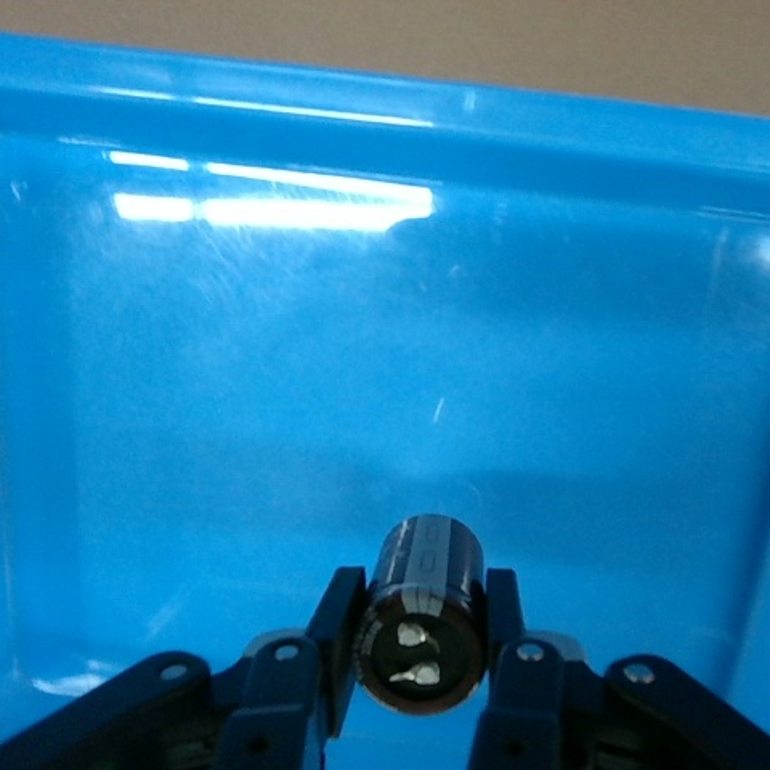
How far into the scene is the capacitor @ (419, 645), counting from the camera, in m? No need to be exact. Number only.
0.13
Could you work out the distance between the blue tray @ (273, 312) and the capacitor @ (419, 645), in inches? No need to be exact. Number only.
5
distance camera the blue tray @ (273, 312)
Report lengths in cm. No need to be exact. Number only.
21
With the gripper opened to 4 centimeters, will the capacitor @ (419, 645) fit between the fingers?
yes
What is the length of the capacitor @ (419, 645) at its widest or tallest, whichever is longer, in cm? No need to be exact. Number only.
5
